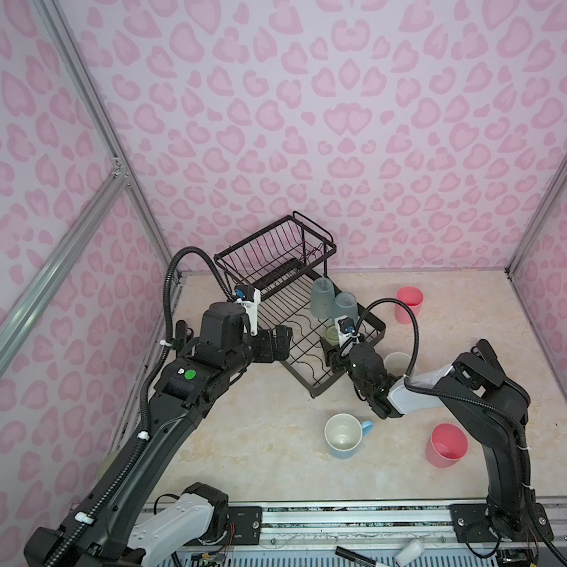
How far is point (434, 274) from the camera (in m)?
1.229
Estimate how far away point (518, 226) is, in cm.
113.6
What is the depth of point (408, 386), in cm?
67.2
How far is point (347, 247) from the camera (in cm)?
119.0
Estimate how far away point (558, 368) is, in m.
1.047
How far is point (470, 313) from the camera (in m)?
1.113
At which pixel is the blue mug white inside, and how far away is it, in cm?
(344, 432), 87.6 cm
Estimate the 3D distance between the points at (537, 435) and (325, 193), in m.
0.851
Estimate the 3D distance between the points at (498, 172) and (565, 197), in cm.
20.7
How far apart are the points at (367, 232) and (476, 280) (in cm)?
41.6
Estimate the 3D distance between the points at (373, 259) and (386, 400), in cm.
62.0
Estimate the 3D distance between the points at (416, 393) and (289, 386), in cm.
41.3
